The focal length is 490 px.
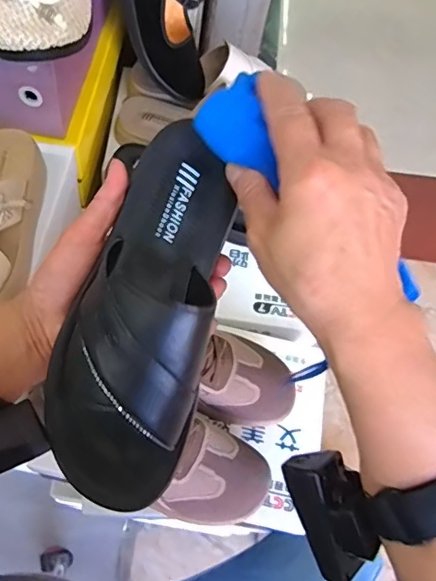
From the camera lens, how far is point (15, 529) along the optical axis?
865 mm

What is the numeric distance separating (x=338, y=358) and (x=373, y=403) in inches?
1.05

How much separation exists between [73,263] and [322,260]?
0.507 ft

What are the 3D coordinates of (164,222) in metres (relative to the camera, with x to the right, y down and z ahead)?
(-0.036, -0.041, 0.315)

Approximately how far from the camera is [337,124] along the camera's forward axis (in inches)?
11.12

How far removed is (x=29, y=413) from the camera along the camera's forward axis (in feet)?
0.96

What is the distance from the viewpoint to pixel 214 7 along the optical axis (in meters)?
0.92

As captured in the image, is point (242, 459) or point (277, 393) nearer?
point (242, 459)

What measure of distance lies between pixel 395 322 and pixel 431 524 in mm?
96

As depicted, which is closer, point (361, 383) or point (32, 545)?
point (361, 383)

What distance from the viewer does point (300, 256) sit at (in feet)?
0.85

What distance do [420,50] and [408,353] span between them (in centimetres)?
179.8

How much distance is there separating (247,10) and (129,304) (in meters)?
0.84

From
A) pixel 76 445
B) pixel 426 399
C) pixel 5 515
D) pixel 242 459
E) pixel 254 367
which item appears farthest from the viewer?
pixel 5 515

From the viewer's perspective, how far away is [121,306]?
0.865 feet

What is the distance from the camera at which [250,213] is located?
0.29 metres

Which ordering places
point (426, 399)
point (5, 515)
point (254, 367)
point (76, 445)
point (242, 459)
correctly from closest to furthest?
point (426, 399) → point (76, 445) → point (242, 459) → point (254, 367) → point (5, 515)

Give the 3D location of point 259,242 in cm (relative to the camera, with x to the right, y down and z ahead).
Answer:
(2.0, -2.4, 27.7)

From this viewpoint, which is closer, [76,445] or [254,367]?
[76,445]

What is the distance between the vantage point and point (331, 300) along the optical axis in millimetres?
253

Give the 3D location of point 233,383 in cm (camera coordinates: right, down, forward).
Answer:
(1.1, 9.5, 48.5)

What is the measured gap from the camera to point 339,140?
0.28 meters

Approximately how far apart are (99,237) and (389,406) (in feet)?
0.65
